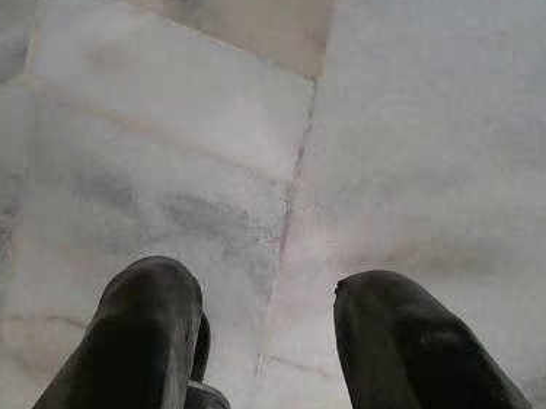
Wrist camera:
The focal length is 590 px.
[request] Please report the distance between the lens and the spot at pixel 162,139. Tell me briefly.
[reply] The spot at pixel 162,139 sits about 66.5 centimeters away.
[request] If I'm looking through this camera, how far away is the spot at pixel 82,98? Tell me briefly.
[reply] It's roughly 66.0 centimeters from the lens.
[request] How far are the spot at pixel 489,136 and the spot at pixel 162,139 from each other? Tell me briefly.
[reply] It comes to 37.7 centimeters.
